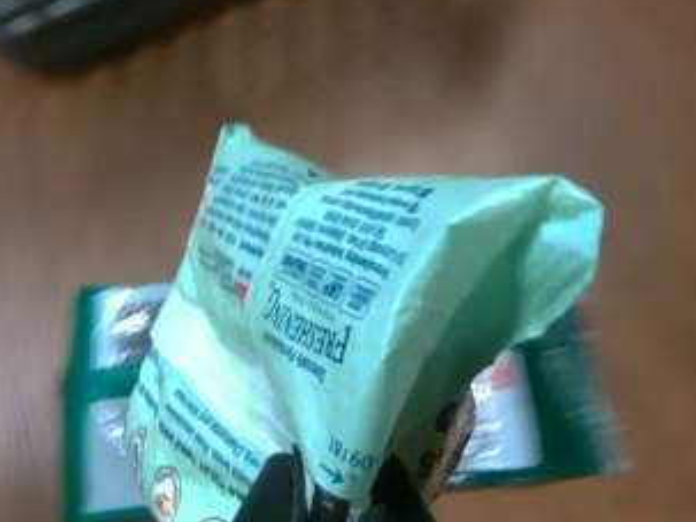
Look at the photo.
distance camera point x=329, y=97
509 millimetres
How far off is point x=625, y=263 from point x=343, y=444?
375 millimetres
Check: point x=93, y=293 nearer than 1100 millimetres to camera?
yes
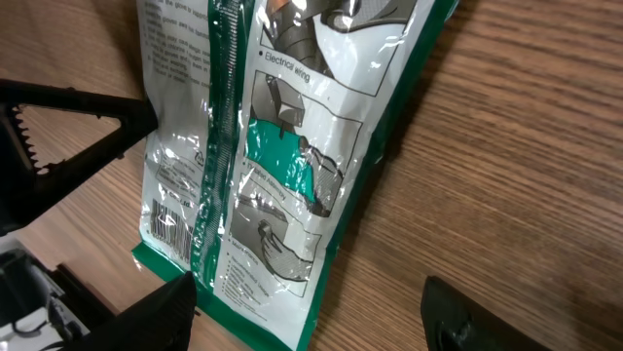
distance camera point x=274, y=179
128 millimetres
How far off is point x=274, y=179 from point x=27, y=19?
234 millimetres
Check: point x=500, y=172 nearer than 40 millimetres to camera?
no
